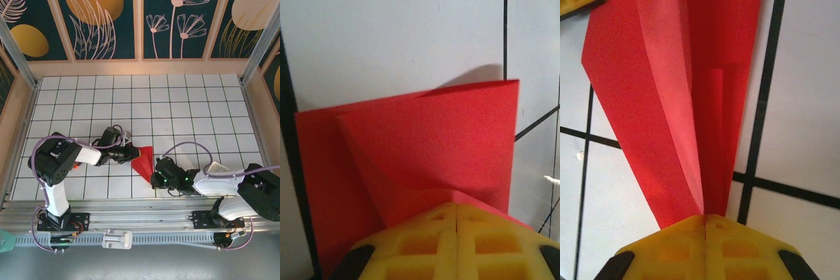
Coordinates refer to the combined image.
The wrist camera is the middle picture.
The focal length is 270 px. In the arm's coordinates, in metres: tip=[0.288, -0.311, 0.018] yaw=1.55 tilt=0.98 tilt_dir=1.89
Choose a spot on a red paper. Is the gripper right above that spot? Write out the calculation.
Red paper: at (438, 133)
Spot straight below the gripper: (435, 210)
Offset right in the image ≈ -0.006 m
Offset up in the image ≈ 0.032 m
Image right, in the arm's axes = (cos(yaw), sin(yaw)) = (cos(1.55), sin(1.55)) = (0.021, 1.000)
Image up, in the arm's axes = (-sin(yaw), cos(yaw)) = (-1.000, 0.021)
Move = offset right × image right + offset up × image up = -0.006 × (0.021, 1.000) + 0.032 × (-1.000, 0.021) = (-0.032, -0.005) m
Goal = tip + move = (0.288, -0.311) + (-0.032, -0.005) = (0.256, -0.316) m
Length of the move = √((-0.032)² + (-0.005)²) = 0.032 m
Lined up (within 0.02 m)? 0.032 ≥ 0.02, so no
